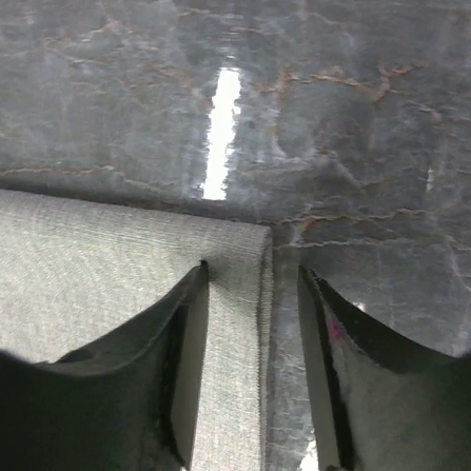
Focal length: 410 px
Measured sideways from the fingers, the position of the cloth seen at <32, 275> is 0.101 m to the left.
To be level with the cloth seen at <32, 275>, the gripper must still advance 0.021 m.
